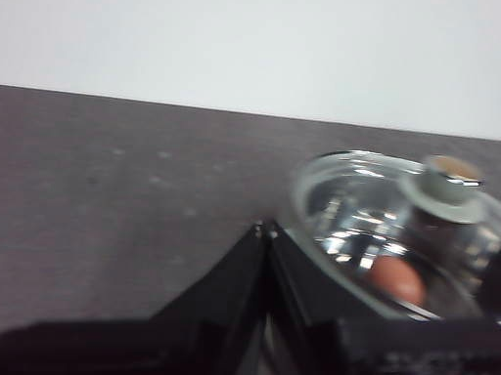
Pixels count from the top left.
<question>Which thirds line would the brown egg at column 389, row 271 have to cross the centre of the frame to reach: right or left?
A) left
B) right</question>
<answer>A</answer>
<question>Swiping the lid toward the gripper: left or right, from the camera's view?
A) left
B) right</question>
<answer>A</answer>
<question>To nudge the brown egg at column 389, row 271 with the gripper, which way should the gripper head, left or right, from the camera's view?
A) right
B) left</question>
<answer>A</answer>
